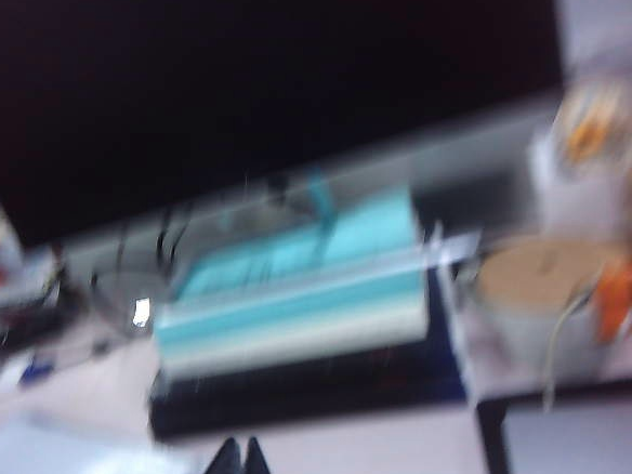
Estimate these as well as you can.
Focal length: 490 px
[request] Quick sanity check: is the books at 298,308 closer than 9 inches to the end effector tips?
(1) Yes (2) No
[reply] 2
